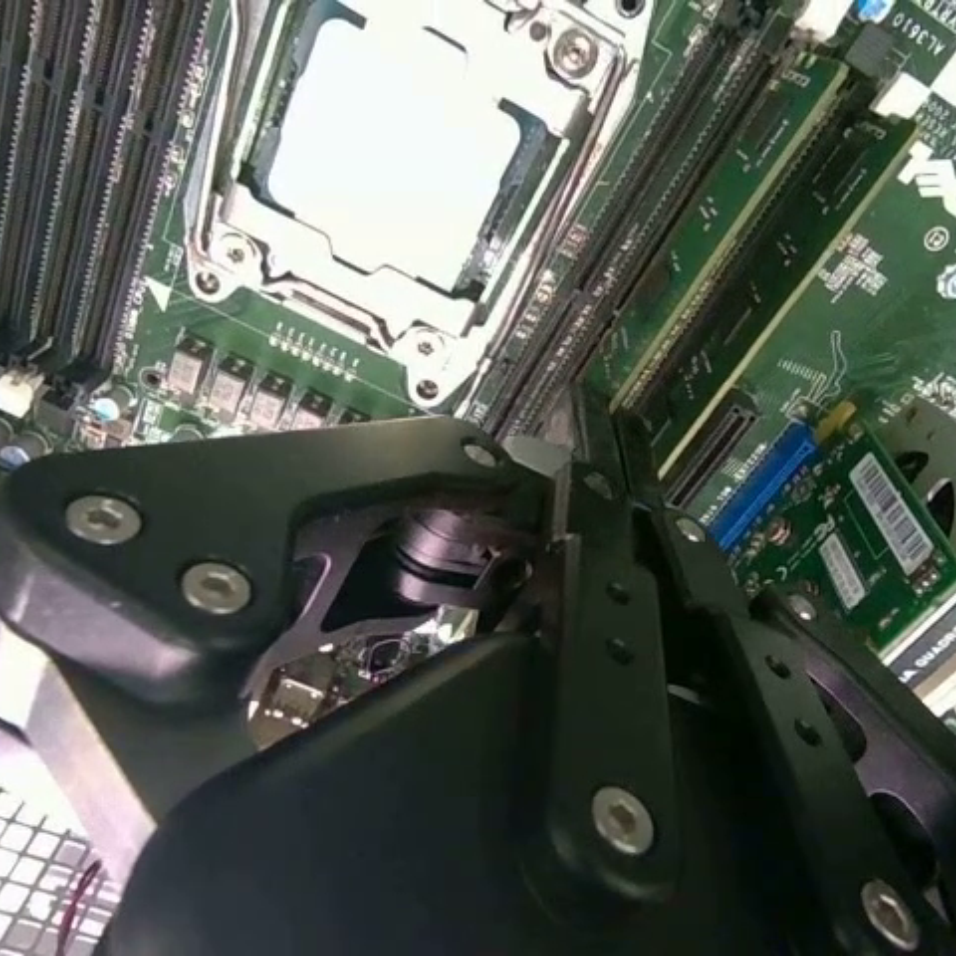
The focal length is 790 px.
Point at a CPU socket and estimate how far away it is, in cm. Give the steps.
Location: (405, 154)
Opposite edges: (231, 55), (563, 218)
Apparent size = √((563 − 231)² + (218 − 55)²) = 370 px
True size ≈ 7.3 cm
Depth = focal length × true size / apparent size = 790 × 7.3 / 370 = 15.6 cm
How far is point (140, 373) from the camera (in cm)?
19.6
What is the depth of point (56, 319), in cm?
18.5
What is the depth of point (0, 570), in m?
0.07
